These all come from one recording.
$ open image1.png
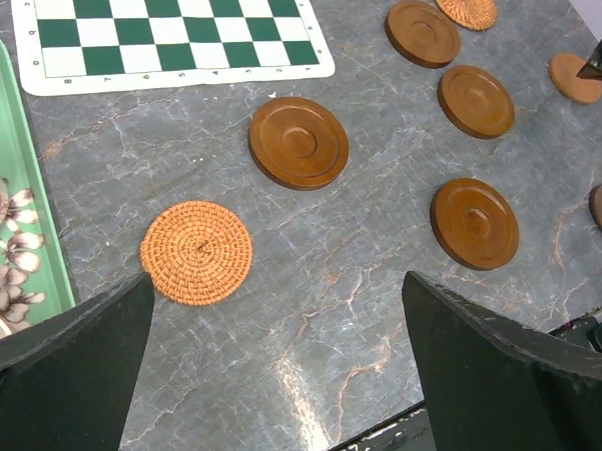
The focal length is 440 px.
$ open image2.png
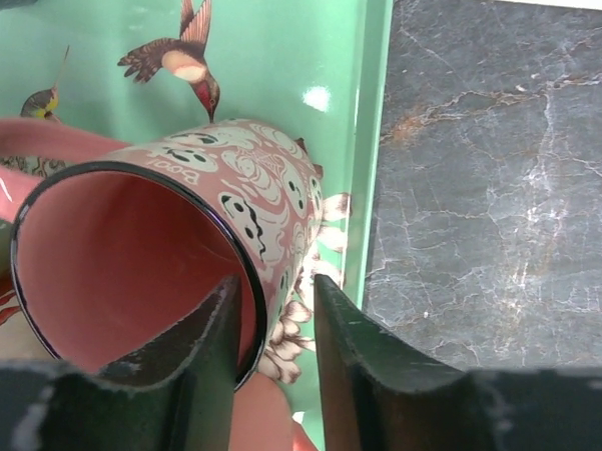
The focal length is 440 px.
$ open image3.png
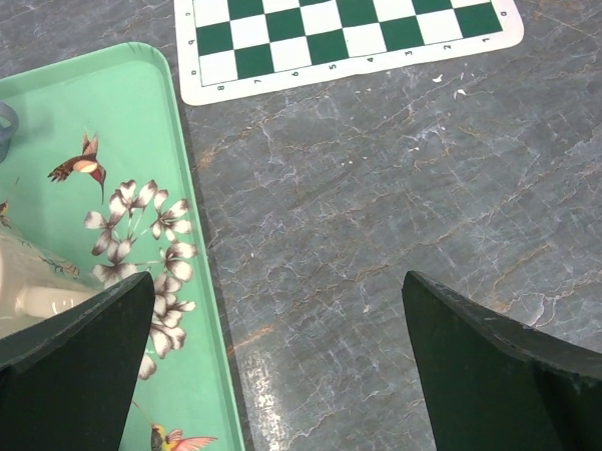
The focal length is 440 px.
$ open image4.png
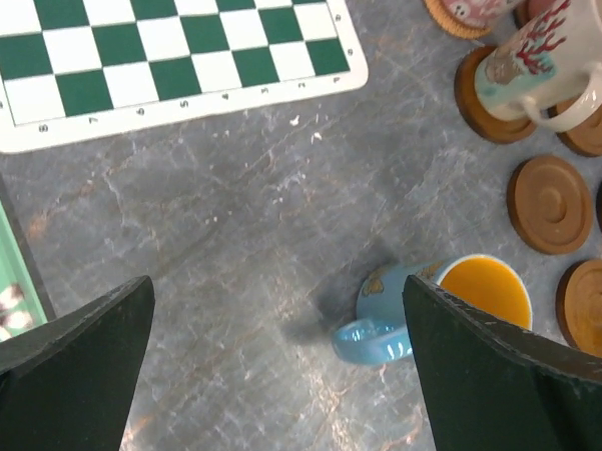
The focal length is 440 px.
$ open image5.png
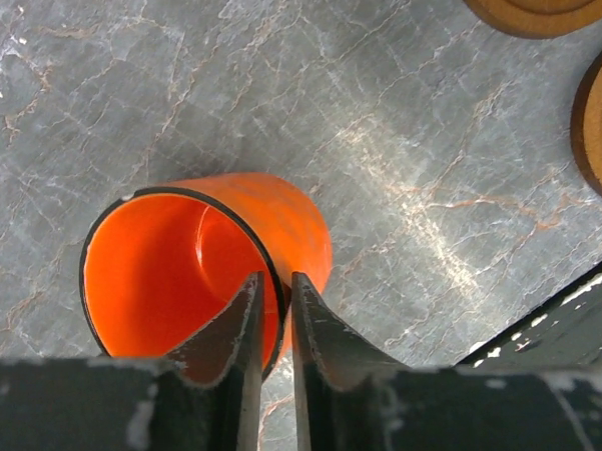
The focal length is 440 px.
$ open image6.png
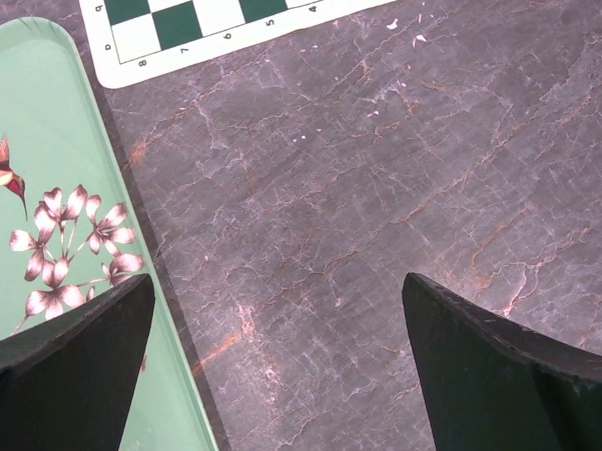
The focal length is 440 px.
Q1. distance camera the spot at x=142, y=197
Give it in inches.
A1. 13.5 in.

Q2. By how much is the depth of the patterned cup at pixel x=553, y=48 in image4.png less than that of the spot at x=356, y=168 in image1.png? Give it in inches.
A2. 4.3 in.

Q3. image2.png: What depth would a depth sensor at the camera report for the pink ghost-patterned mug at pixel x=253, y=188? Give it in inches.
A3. 5.7 in.

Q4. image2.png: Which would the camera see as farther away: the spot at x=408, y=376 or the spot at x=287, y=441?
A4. The spot at x=287, y=441.

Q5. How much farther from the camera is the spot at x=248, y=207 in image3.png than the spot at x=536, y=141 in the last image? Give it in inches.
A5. 2.0 in.

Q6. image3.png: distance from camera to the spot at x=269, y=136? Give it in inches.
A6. 16.1 in.

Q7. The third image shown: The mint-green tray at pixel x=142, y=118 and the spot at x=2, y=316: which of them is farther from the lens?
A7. The mint-green tray at pixel x=142, y=118.

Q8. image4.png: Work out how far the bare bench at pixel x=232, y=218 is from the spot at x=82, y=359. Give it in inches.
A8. 10.9 in.

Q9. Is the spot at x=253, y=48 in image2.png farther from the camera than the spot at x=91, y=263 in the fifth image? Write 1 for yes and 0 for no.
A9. 1

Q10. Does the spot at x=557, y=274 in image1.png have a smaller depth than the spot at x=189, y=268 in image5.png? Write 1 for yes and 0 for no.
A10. 0

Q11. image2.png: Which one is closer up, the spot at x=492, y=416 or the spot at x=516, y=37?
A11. The spot at x=492, y=416.

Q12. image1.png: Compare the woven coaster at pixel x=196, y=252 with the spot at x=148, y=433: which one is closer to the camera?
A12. The spot at x=148, y=433.

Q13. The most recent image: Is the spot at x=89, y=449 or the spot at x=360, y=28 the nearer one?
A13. The spot at x=89, y=449.

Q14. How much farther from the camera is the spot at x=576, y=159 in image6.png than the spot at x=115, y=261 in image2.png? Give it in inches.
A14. 6.6 in.

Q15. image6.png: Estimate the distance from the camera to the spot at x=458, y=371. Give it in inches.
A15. 4.1 in.

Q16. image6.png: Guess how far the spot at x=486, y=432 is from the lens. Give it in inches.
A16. 3.6 in.

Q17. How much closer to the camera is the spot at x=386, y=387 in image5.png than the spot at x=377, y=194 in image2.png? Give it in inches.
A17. 7.7 in.

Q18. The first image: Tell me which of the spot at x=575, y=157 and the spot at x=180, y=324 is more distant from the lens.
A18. The spot at x=575, y=157.

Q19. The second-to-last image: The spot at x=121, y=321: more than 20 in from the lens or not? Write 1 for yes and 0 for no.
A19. 0

